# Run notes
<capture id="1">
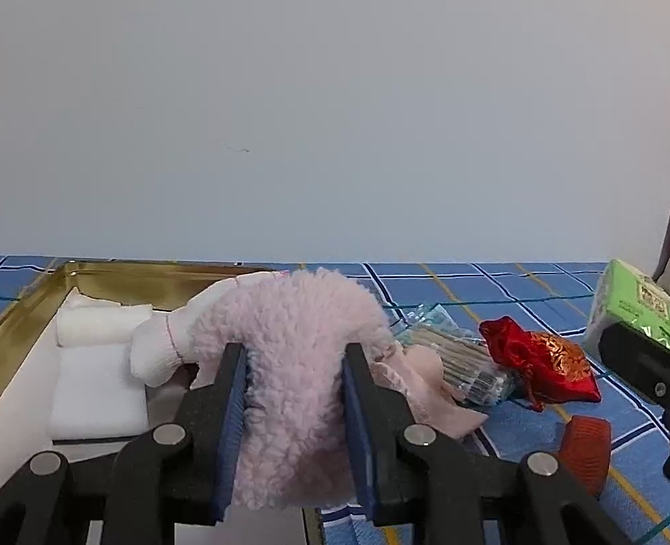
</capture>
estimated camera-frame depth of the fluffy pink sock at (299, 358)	0.112 meters.
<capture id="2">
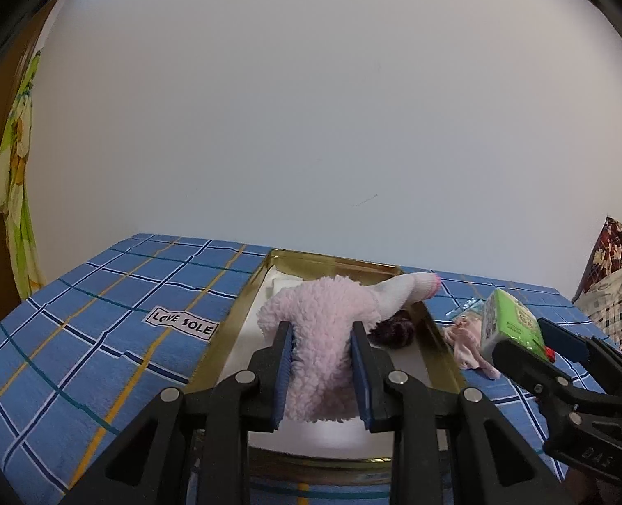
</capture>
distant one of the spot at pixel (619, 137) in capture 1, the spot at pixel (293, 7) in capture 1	The spot at pixel (619, 137) in capture 1.
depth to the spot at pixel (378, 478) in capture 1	0.071 meters.
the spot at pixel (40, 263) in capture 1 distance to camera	0.421 meters.
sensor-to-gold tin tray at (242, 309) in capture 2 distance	0.250 meters.
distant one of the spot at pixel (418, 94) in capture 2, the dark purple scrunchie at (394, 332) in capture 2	The spot at pixel (418, 94) in capture 2.
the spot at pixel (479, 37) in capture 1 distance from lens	0.435 meters.
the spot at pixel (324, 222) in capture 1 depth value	0.499 meters.
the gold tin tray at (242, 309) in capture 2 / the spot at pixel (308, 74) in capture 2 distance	0.422 meters.
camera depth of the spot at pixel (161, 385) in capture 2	0.168 meters.
